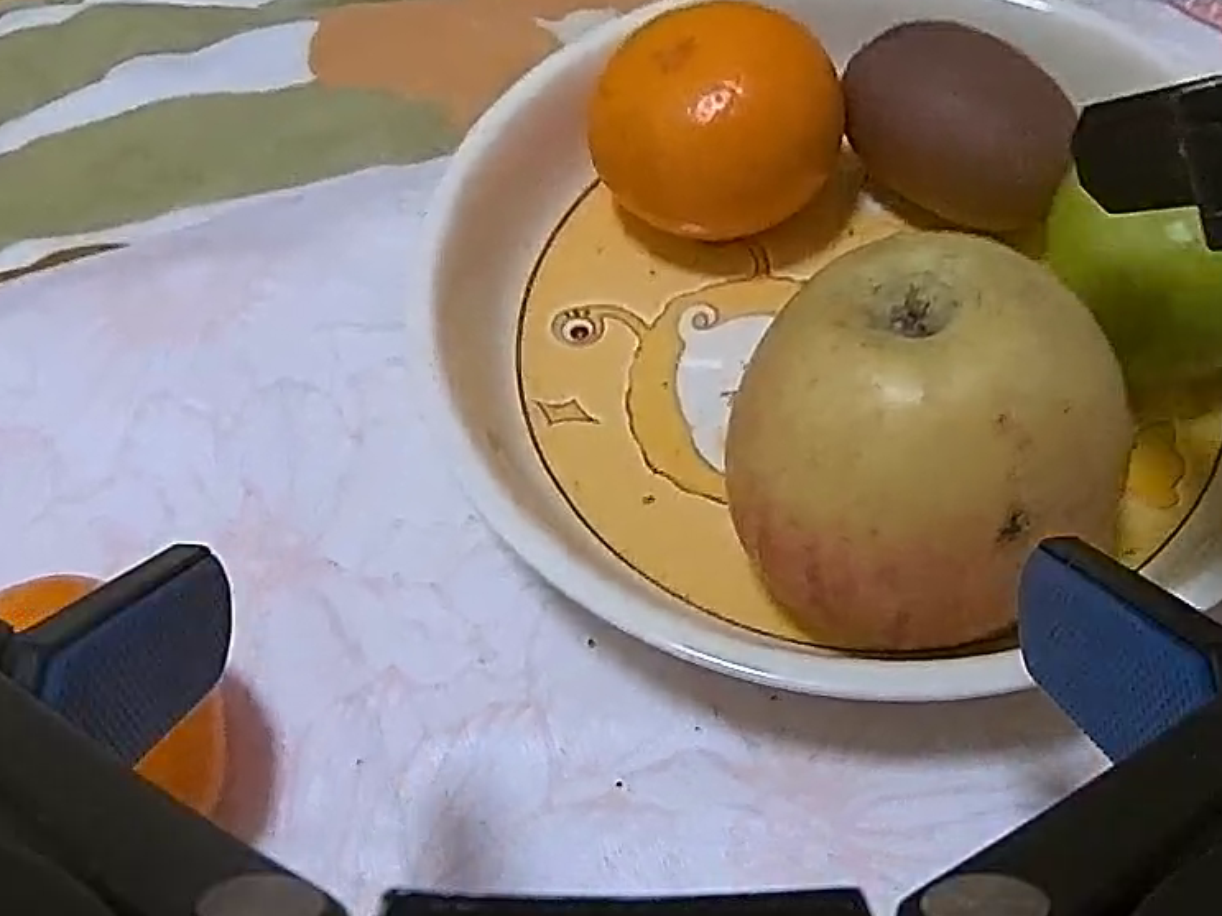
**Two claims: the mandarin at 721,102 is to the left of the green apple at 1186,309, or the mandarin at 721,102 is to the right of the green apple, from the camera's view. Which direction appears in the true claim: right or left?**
left

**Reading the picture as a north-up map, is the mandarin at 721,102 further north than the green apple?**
yes

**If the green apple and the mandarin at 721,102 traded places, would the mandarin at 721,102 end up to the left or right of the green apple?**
right

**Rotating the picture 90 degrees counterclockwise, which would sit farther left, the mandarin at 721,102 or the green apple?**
the mandarin

